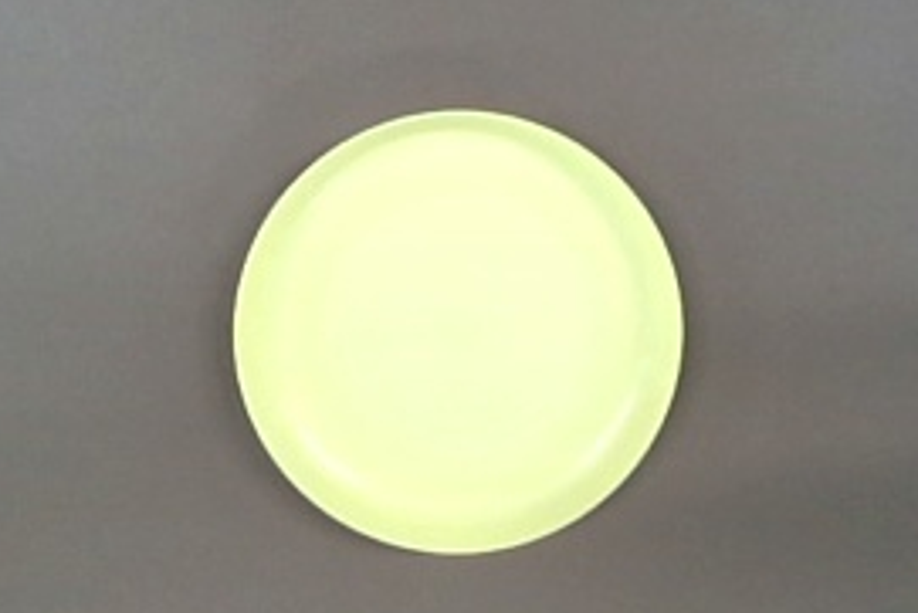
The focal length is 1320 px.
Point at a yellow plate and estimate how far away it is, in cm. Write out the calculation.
Pixel: (459, 296)
Edge pixels: (235, 333), (682, 333)
Size in pixels = 682 - 235 = 447 px
True size ≈ 18.5 cm
Depth = focal length × true size / size in pixels = 1320 × 18.5 / 447 = 54.6 cm
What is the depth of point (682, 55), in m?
0.542
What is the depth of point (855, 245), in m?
0.553
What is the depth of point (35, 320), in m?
0.550
